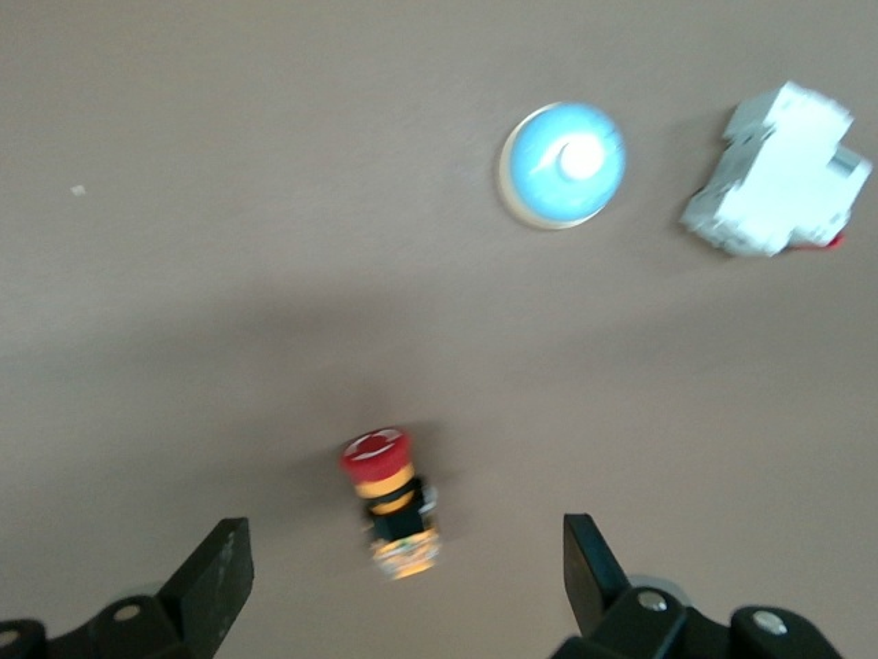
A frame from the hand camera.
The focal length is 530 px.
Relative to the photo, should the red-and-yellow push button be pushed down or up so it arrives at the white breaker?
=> Up.
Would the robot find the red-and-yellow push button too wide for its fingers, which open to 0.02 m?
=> Yes.
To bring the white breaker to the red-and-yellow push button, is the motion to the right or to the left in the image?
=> Left.
